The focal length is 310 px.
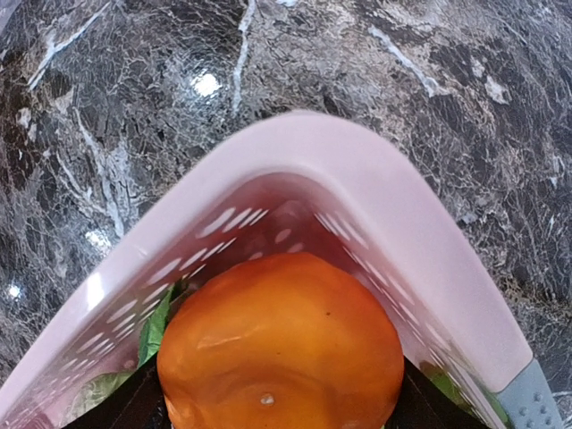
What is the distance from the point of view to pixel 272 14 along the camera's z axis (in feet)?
0.393

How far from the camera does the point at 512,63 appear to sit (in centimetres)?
11.2

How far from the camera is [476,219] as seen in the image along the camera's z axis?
119 millimetres

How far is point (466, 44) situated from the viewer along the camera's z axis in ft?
0.373

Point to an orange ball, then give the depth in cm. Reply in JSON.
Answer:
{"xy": [281, 349], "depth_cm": 6.6}

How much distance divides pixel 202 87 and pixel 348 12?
0.075 m

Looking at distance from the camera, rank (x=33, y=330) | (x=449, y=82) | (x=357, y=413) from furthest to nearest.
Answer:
(x=33, y=330)
(x=449, y=82)
(x=357, y=413)

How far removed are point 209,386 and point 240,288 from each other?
2.7 centimetres

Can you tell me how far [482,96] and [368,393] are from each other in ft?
0.441

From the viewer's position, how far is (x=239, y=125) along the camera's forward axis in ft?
0.407

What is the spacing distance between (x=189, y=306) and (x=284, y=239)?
0.056 m

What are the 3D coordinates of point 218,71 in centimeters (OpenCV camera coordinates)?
(-2.6, -6.3, 12.3)

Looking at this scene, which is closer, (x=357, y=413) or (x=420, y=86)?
(x=357, y=413)

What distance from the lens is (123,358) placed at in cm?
13.1

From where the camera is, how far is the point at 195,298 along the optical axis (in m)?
0.075

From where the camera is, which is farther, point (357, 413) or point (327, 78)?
point (327, 78)

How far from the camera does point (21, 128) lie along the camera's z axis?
0.133 m

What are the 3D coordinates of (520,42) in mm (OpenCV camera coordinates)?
(131, -93, 110)
